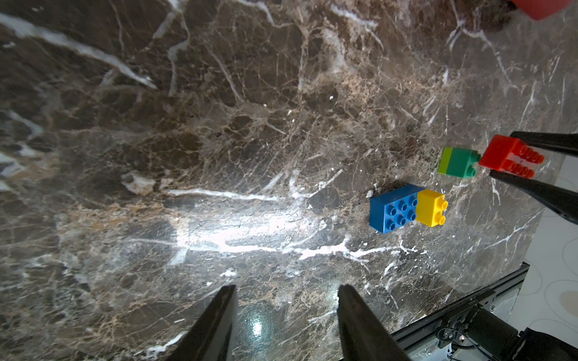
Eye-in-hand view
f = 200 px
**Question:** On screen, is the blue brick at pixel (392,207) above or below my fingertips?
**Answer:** Above.

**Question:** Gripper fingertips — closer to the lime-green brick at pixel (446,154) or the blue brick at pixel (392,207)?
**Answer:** The blue brick.

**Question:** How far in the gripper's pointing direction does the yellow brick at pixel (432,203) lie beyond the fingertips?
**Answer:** 11.2 cm.

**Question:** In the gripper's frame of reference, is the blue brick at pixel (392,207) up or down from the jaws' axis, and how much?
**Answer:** 2.6 cm down.

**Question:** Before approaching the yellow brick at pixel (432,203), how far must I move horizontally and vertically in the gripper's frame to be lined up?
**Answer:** 14.9 cm to the right, 2.5 cm down.

